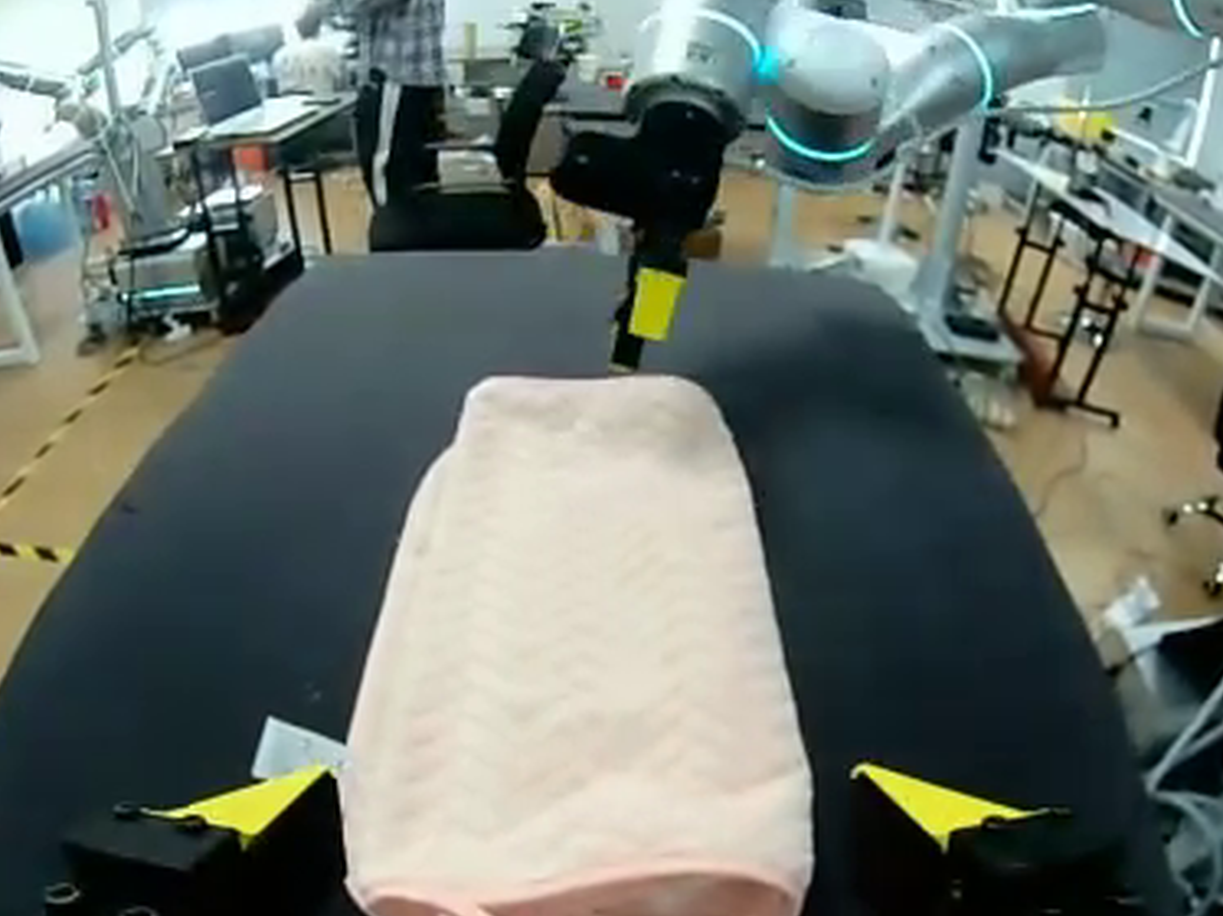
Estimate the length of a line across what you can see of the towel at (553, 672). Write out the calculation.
True size ≈ 19.7 cm
Edge pixels: (362, 688), (779, 655)
Size in the image = sqrt((779 - 362)^2 + (688 - 655)^2) = 418 px
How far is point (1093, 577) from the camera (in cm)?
134.1
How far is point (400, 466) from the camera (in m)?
0.452
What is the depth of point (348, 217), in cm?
284.3
